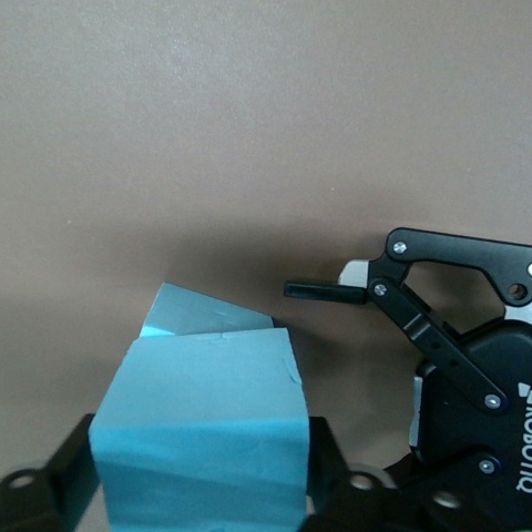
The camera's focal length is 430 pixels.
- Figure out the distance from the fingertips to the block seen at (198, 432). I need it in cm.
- About 5.0 cm.
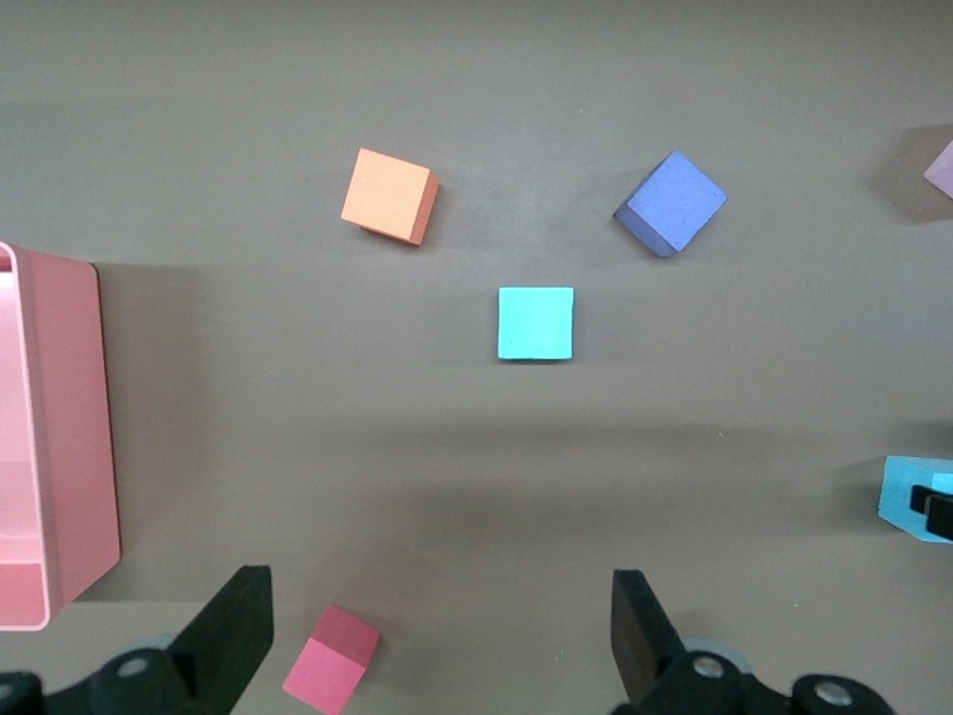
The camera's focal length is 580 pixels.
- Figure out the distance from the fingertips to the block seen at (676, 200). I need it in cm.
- About 39.2 cm.
